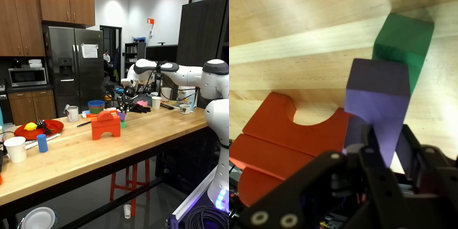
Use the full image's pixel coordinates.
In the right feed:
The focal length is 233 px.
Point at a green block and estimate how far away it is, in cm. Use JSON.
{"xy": [405, 35], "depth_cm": 16.1}
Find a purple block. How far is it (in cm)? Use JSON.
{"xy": [377, 92], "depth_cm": 13.8}
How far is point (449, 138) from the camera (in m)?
0.27
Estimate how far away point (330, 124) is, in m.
0.29
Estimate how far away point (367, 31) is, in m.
0.20
